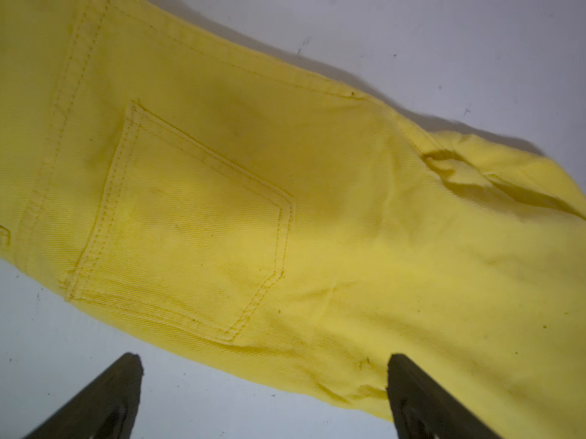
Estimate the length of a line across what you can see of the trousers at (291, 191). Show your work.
Actual size ≈ 21.7 cm
Edges: (222, 369), (334, 81)
Size in the image = √((334 − 222)² + (369 − 81)²) = 309 px
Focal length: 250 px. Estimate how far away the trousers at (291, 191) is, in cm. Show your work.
Distance from the camera = focal length × actual size / size in the image = 250 × 21.7 / 309 = 17.6 cm
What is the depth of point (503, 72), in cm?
19.0
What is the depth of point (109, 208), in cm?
16.9
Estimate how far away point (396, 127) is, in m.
0.178
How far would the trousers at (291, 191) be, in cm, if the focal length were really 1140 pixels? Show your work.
Distance from the camera = focal length × actual size / size in the image = 1140 × 21.7 / 309 = 80.1 cm
